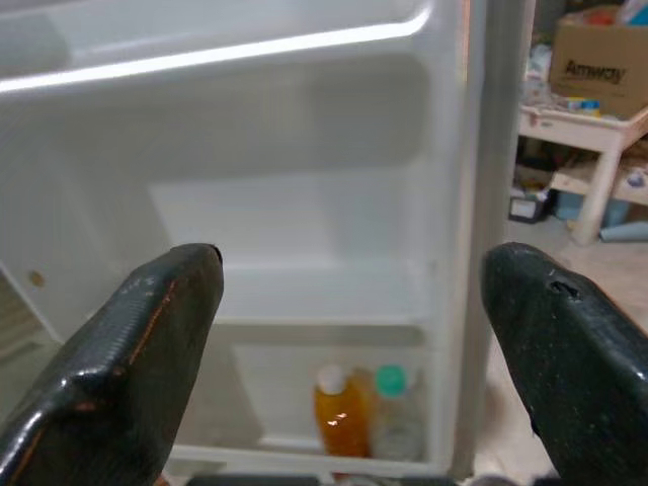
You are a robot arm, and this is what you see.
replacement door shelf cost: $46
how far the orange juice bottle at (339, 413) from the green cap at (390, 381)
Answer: 3.3 inches
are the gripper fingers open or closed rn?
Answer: open
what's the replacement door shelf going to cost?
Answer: $46
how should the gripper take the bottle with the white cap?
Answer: Grip it gently around the body and lift it straight up clear of the shelf lip before pulling it out.
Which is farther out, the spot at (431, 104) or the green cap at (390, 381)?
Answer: the green cap at (390, 381)
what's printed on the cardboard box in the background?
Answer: Amway
